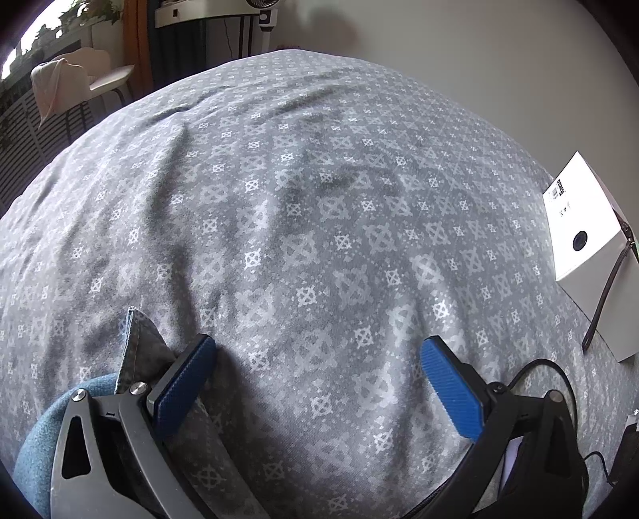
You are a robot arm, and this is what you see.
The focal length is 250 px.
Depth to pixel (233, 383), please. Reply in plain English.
99 millimeters.

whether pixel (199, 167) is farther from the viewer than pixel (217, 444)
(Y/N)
Y

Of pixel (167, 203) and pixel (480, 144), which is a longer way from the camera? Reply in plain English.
Pixel (480, 144), I'd say.

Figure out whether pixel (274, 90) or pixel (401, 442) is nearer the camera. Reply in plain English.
Pixel (401, 442) is in front.

